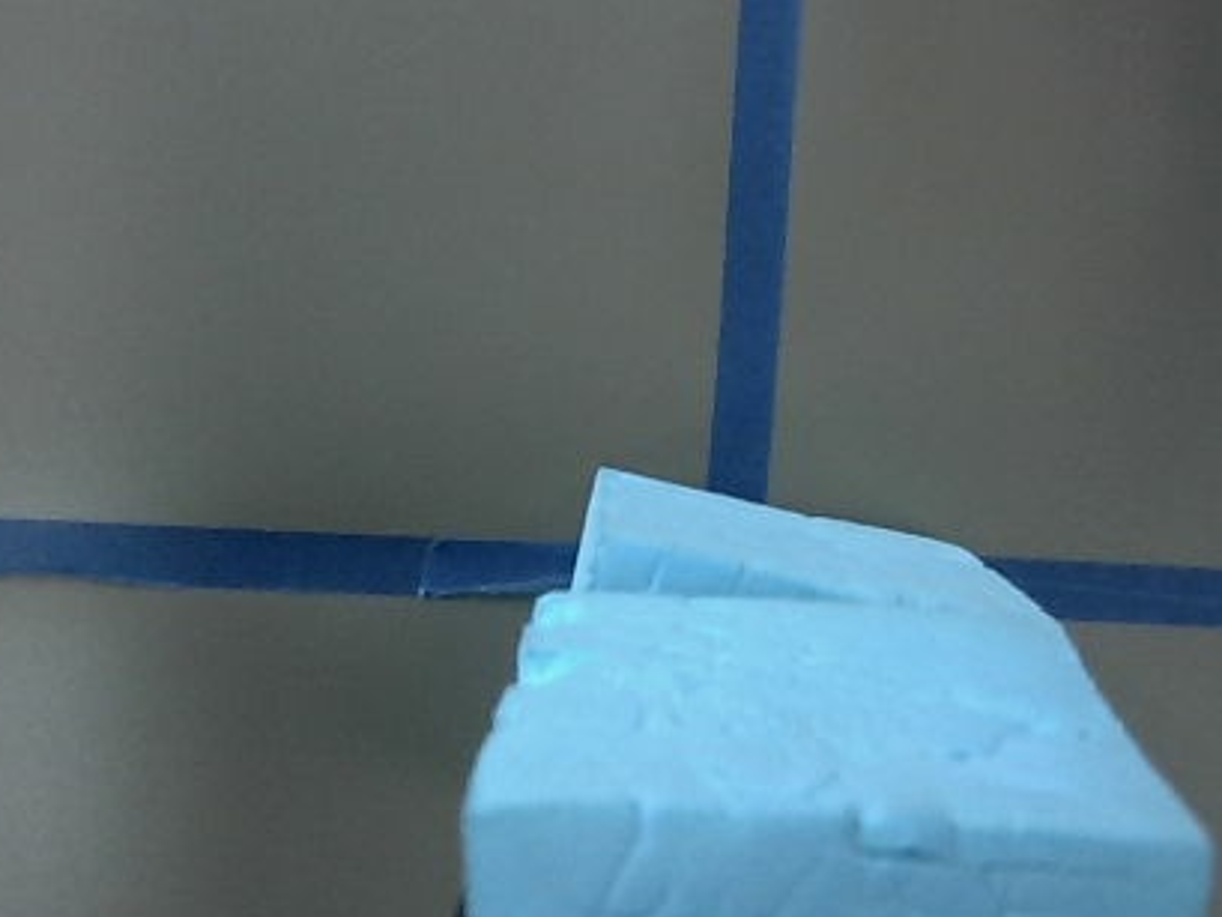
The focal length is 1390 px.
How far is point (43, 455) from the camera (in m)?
0.223
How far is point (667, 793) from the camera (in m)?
0.124
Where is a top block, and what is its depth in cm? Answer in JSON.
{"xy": [838, 858], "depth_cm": 12.3}
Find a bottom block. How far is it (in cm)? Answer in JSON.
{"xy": [760, 548], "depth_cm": 20.6}
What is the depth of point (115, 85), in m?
0.222
